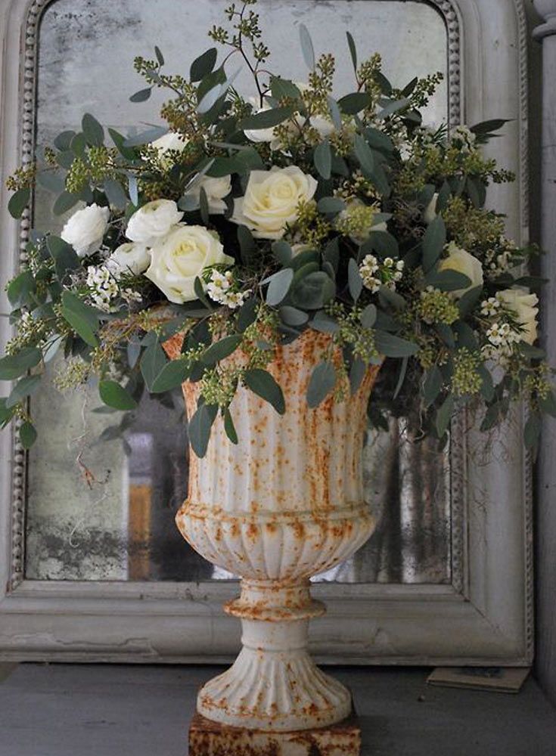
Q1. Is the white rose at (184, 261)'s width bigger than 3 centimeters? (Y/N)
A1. Y

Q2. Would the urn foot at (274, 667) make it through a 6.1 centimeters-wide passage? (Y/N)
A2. N

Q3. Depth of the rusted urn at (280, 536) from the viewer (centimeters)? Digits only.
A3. 140.3

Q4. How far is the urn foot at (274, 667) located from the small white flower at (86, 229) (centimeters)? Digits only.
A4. 45.5

